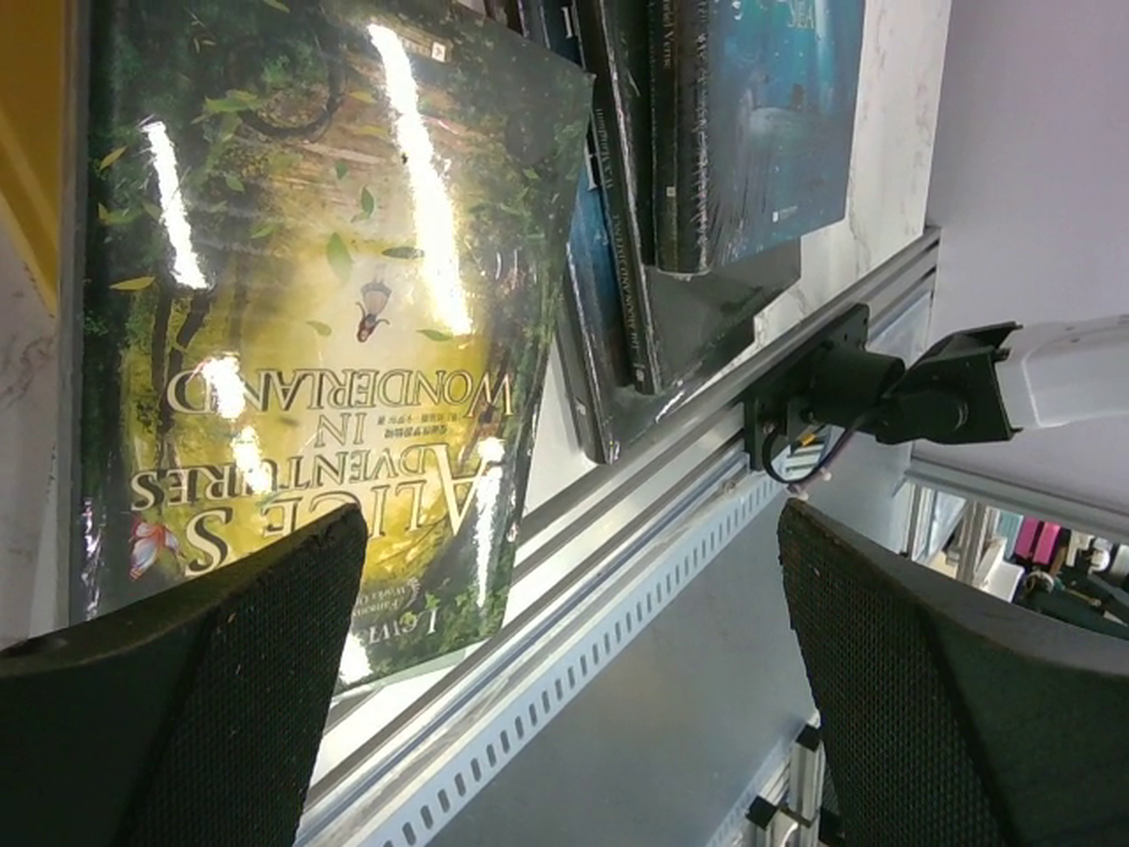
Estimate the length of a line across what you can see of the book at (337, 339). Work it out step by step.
Real size ~ 14.8 cm
Endpoints: (65, 314), (546, 359)
Apparent size = sqrt((546 - 65)**2 + (359 - 314)**2) = 483 px
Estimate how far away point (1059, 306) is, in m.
0.69
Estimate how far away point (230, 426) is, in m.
0.18
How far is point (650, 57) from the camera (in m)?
0.27
